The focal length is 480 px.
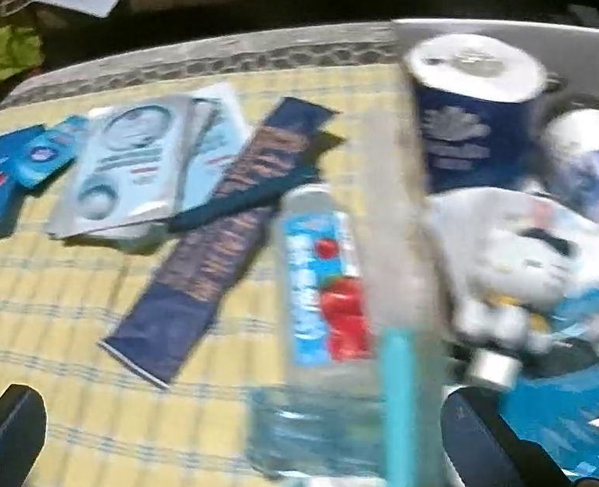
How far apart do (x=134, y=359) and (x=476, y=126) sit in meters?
0.28

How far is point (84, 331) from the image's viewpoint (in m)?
0.33

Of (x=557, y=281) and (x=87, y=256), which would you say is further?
(x=87, y=256)

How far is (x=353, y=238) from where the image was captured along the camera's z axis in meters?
0.31

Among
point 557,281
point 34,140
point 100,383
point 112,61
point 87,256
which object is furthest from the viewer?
point 112,61

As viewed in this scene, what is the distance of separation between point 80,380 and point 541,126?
38.9 cm

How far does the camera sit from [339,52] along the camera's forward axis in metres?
0.55

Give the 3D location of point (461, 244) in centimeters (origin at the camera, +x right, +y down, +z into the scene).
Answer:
(7.5, 0.0, 21.5)

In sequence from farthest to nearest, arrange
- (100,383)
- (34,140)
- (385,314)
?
(34,140) > (100,383) > (385,314)

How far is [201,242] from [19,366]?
0.17 m

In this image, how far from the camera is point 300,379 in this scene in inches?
9.96

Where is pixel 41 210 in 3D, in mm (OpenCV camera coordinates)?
(-255, -33, 430)

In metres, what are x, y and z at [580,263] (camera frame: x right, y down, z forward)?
(0.155, 0.010, 0.233)

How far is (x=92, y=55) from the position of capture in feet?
3.69

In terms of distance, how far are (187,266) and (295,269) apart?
0.296ft

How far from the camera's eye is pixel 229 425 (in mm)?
278

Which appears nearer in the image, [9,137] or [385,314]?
[385,314]

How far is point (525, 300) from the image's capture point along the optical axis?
0.20 metres

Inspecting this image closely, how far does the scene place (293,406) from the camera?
0.24m

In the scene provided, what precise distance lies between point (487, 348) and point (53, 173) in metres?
0.45

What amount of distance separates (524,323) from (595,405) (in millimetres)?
53

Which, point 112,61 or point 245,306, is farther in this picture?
point 112,61

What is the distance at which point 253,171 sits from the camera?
375 millimetres
